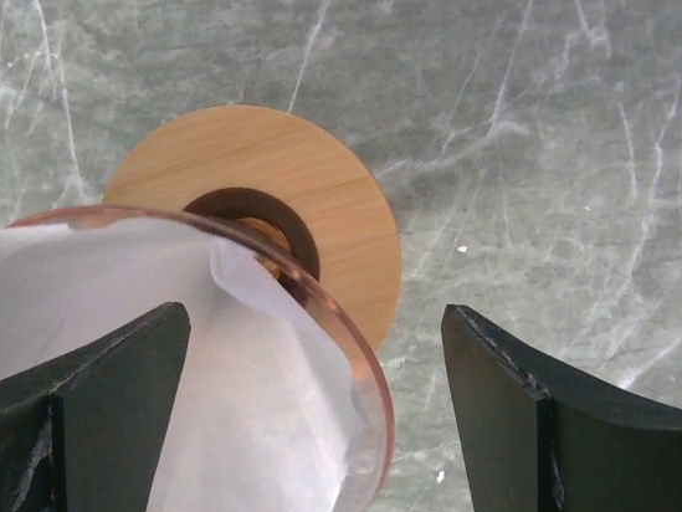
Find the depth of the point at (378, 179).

330 millimeters

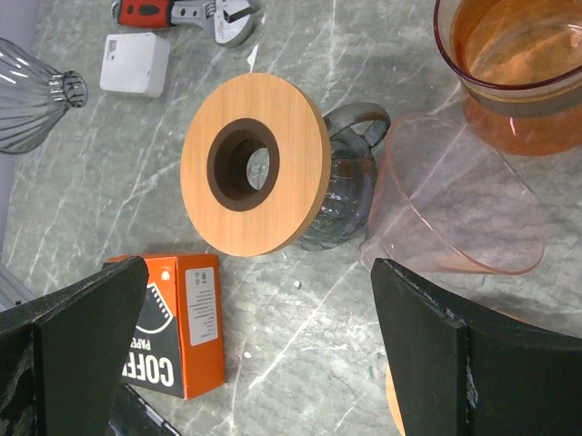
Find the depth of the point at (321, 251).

348 millimeters

